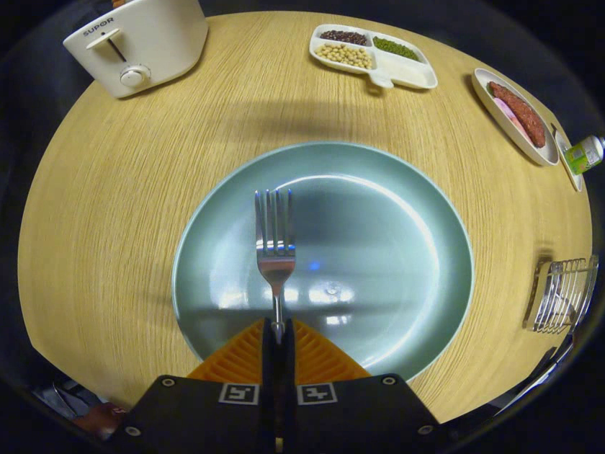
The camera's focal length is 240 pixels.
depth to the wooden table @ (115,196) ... 184mm.
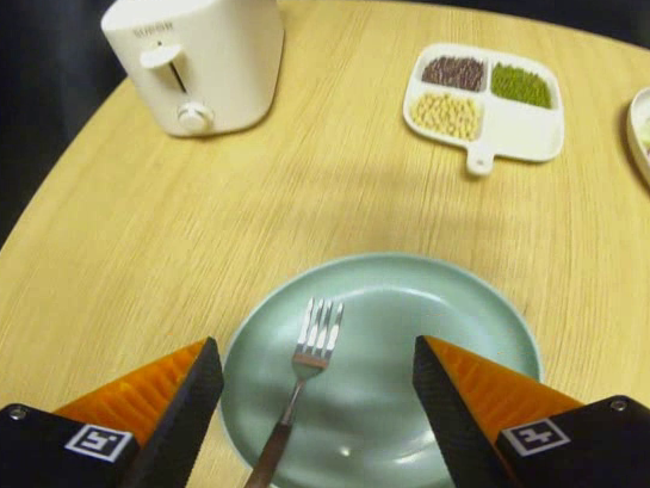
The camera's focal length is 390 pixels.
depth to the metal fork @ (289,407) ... 237mm.
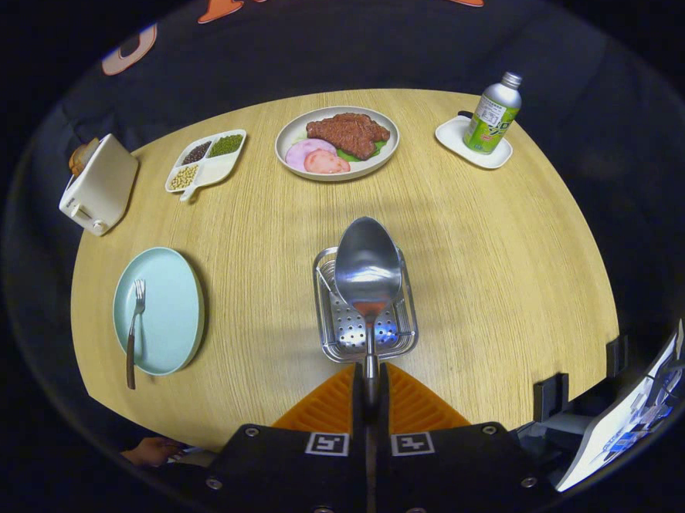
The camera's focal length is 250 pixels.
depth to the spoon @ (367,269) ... 144mm.
